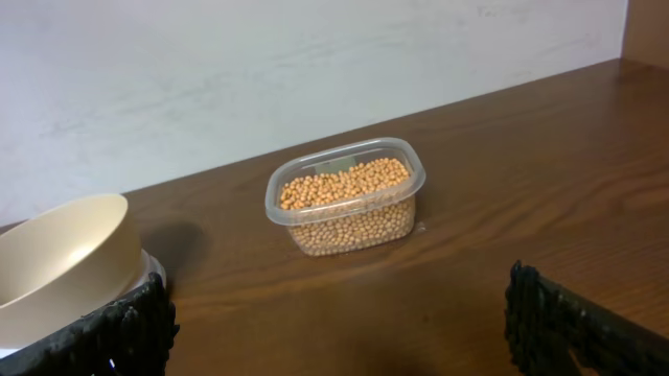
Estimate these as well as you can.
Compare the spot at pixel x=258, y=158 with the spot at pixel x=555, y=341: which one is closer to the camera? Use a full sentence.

When the spot at pixel x=258, y=158 and the spot at pixel x=555, y=341 are compared by distance to the camera, the closer is the spot at pixel x=555, y=341.

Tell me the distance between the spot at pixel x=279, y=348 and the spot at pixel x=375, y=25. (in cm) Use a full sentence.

The spot at pixel x=375, y=25 lies at a distance from the spot at pixel x=279, y=348 of about 47.3 centimeters.

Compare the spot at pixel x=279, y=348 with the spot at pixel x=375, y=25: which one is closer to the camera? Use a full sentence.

The spot at pixel x=279, y=348 and the spot at pixel x=375, y=25 differ in depth, and the closer of them is the spot at pixel x=279, y=348.

